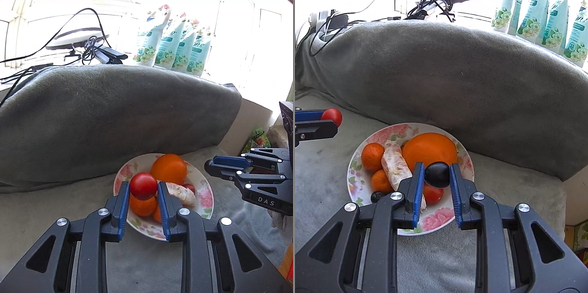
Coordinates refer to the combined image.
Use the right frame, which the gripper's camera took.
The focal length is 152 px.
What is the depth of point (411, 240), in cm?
15.2
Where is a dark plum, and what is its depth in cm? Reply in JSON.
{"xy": [437, 174], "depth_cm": 11.8}
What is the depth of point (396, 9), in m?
0.739
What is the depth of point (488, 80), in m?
0.166
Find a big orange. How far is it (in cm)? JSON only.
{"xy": [429, 149], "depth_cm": 18.2}
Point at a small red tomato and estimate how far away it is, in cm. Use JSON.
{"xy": [433, 195], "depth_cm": 17.5}
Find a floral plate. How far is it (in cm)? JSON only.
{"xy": [446, 219], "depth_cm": 15.1}
